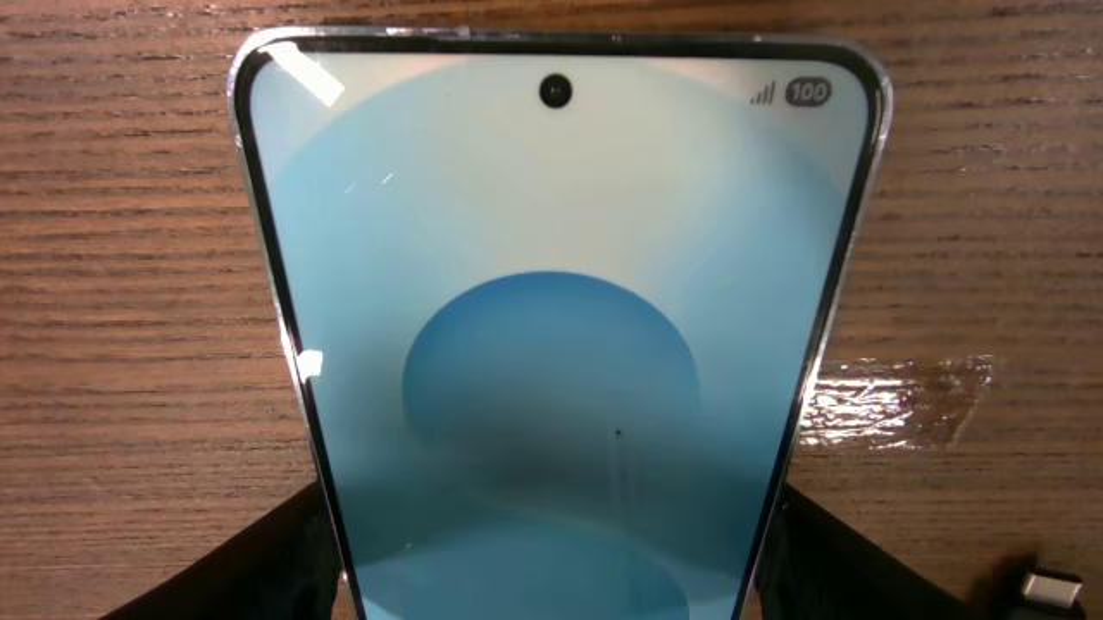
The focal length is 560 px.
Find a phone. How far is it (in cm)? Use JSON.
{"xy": [557, 205], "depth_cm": 6.5}
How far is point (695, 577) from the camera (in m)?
0.090
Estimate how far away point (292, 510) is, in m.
0.079
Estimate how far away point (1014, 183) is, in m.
0.071
